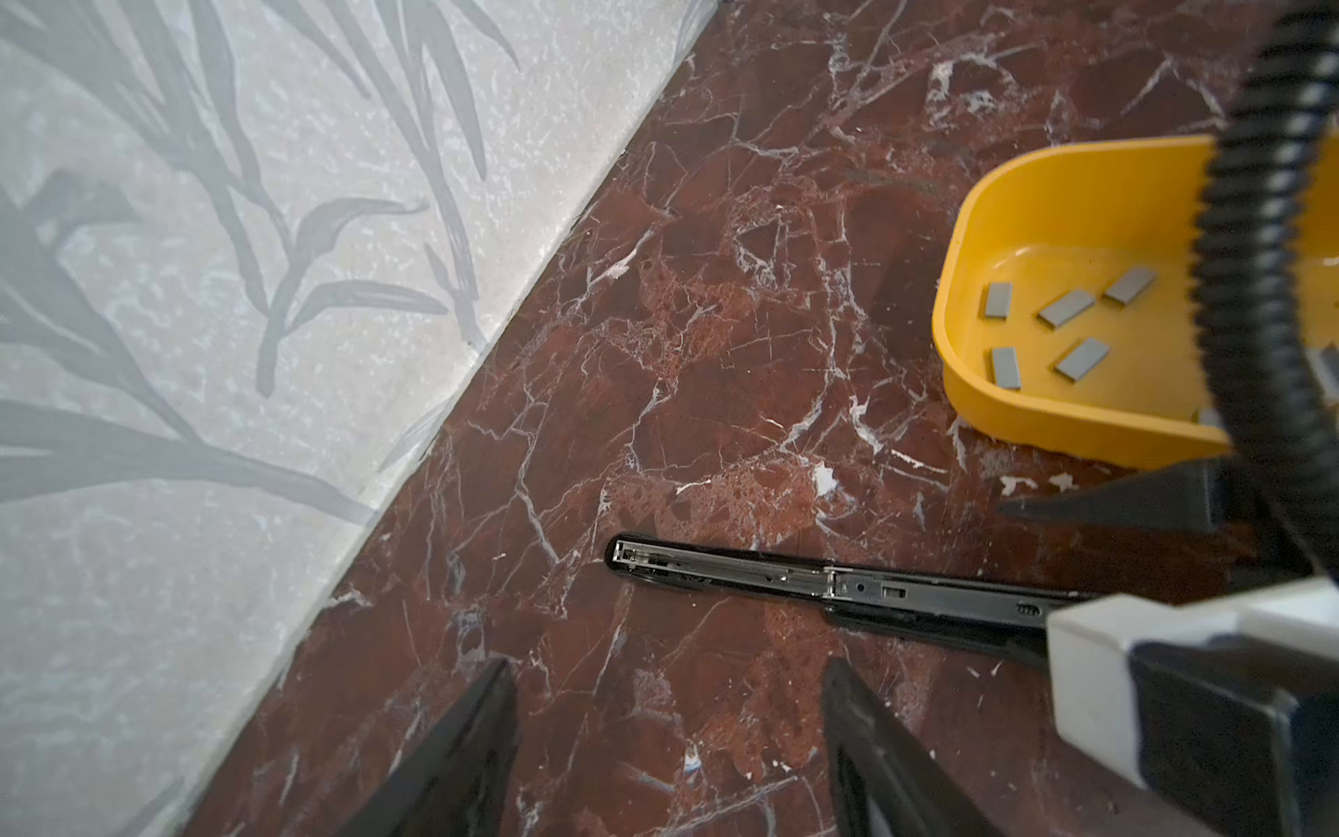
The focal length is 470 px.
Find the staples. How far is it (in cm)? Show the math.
Location: (1065, 307)
Endpoints: (1045, 322), (1089, 292)
Size in pixels = sqrt((1089 - 1045)^2 + (322 - 292)^2) = 53 px
Physical size: about 3.1 cm
Depth = focal length * physical size / size in pixels = 470 * 3.1 / 53 = 27.5 cm
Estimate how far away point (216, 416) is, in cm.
37.3
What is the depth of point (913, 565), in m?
0.265
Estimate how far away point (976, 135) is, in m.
0.382
